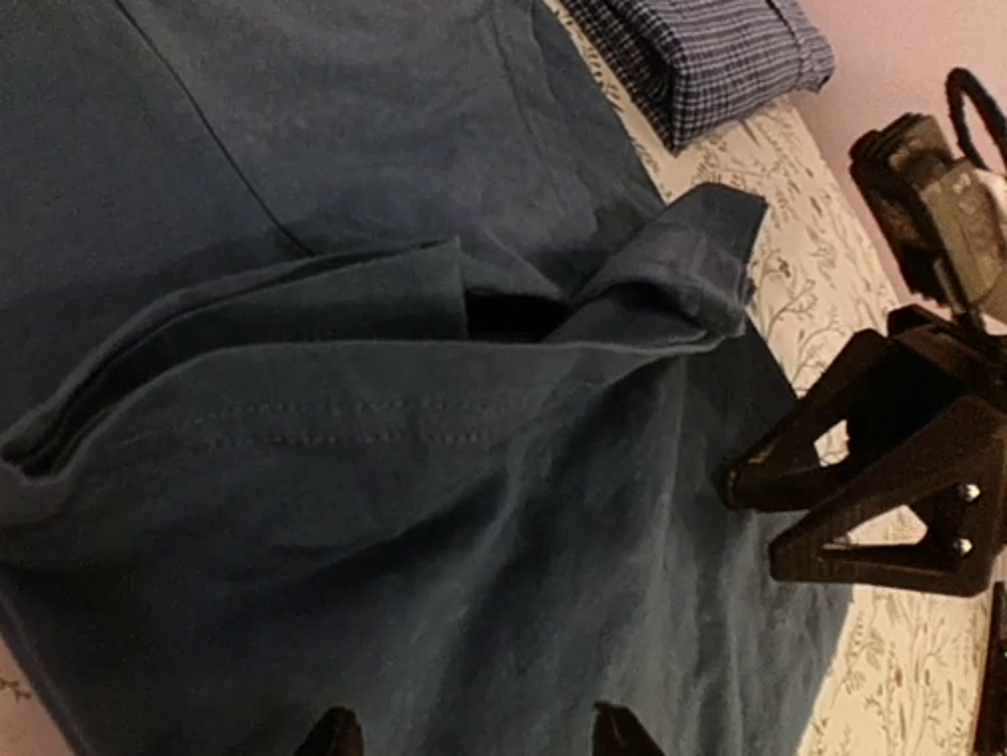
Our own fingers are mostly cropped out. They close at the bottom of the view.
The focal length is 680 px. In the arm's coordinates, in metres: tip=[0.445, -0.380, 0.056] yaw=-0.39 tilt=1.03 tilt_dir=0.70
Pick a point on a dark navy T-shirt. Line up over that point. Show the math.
Dark navy T-shirt: pixel (342, 520)
Spot straight below the gripper: (334, 716)
Gap right in the image ≈ -0.007 m
Gap up in the image ≈ 0.039 m
Image right, in the arm's axes = (cos(yaw), sin(yaw)) = (cos(-0.39), sin(-0.39)) = (0.925, -0.380)
Image up, in the arm's axes = (-sin(yaw), cos(yaw)) = (0.380, 0.925)
Move = gap right × image right + gap up × image up = -0.007 × (0.925, -0.380) + 0.039 × (0.380, 0.925) = (0.008, 0.039) m
New position = tip + move = (0.445, -0.380) + (0.008, 0.039) = (0.453, -0.341) m
Distance to move = √(0.008² + 0.039²) = 0.040 m
Already lined up (within 0.02 m)? 0.040 ≥ 0.02, so no
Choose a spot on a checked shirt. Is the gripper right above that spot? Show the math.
Checked shirt: pixel (683, 9)
Spot straight below the gripper: (334, 716)
Gap right in the image ≈ 0.134 m
Gap up in the image ≈ 0.303 m
Image right, in the arm's axes = (cos(yaw), sin(yaw)) = (cos(-0.39), sin(-0.39)) = (0.925, -0.380)
Image up, in the arm's axes = (-sin(yaw), cos(yaw)) = (0.380, 0.925)
Move = gap right × image right + gap up × image up = 0.134 × (0.925, -0.380) + 0.303 × (0.380, 0.925) = (0.239, 0.229) m
New position = tip + move = (0.445, -0.380) + (0.239, 0.229) = (0.684, -0.151) m
Distance to move = √(0.239² + 0.229²) = 0.331 m
Lined up (within 0.02 m)? 0.331 ≥ 0.02, so no
